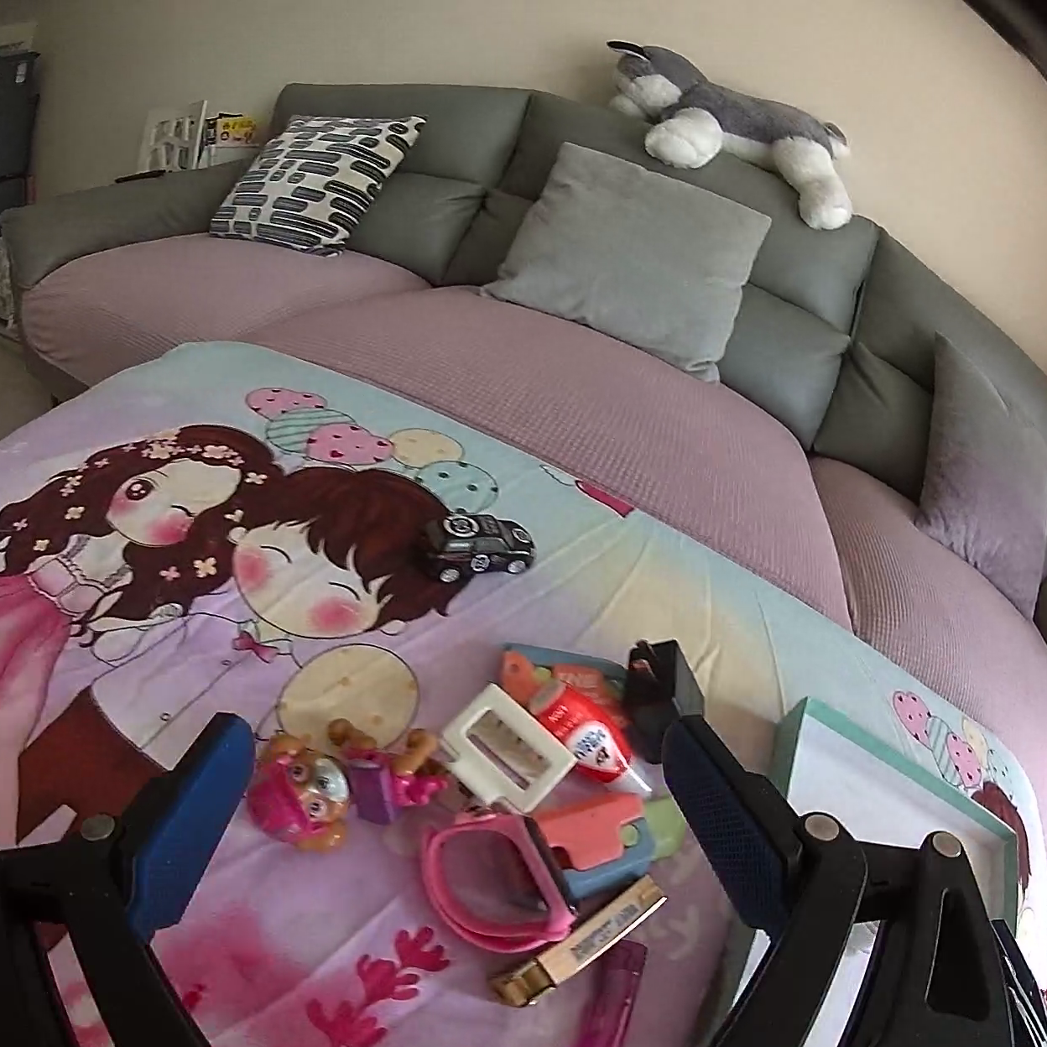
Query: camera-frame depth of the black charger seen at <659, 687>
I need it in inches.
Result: 8.6 in from the camera.
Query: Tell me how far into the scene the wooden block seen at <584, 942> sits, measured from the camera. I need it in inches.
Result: 6.2 in from the camera.
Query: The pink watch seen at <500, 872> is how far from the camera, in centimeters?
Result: That's 18.9 cm.
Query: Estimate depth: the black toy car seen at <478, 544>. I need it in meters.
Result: That's 0.290 m.
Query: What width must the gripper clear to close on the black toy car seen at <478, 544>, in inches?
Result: Close to 1.3 in.
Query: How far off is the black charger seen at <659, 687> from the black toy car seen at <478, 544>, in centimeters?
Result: Best guess: 12.7 cm.
